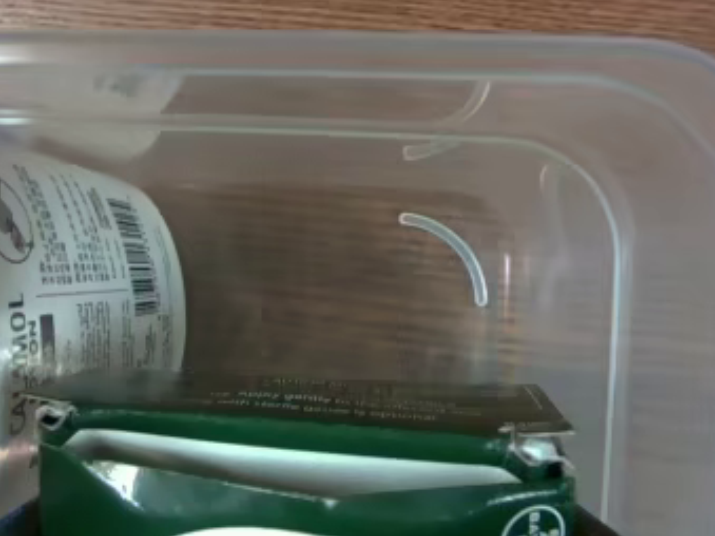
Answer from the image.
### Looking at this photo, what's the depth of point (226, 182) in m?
0.182

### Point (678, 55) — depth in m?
0.177

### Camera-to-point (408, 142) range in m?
0.180

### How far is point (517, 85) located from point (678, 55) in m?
0.040

